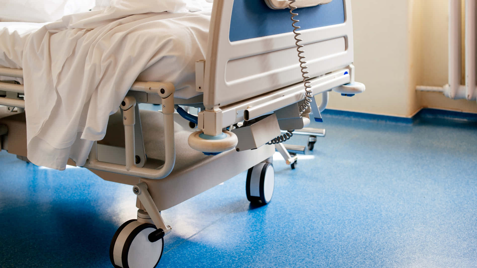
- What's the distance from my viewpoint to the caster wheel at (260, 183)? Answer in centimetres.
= 226.8
